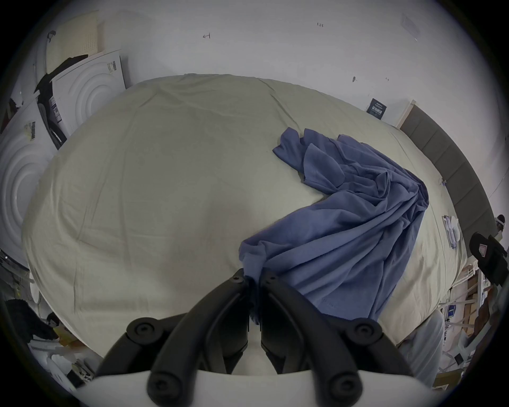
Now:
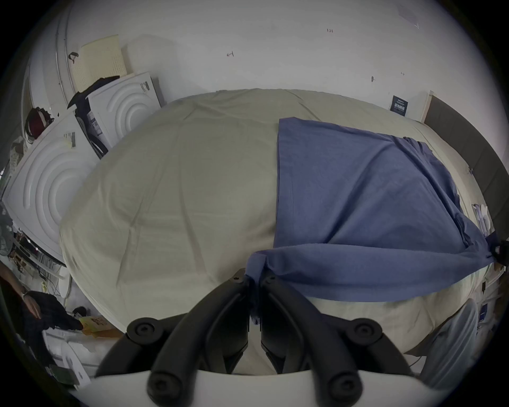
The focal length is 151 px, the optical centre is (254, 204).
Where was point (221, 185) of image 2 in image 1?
[161, 197]
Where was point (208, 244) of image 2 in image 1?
[146, 275]
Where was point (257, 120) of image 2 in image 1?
[217, 112]
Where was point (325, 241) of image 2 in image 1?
hidden
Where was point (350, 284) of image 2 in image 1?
hidden
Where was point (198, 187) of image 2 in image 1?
[137, 199]
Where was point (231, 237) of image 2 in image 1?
[170, 268]
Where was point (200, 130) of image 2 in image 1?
[152, 121]
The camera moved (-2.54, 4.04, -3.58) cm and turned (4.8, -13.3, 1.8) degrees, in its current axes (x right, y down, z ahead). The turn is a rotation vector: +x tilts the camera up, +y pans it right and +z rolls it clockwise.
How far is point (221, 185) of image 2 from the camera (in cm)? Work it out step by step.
Match in image 1: (161, 197)
Lens distortion: too large to triangulate
Estimated depth: about 23.1 cm
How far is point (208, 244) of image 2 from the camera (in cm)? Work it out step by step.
Match in image 1: (146, 275)
Lens distortion: too large to triangulate
Estimated depth: about 17.3 cm
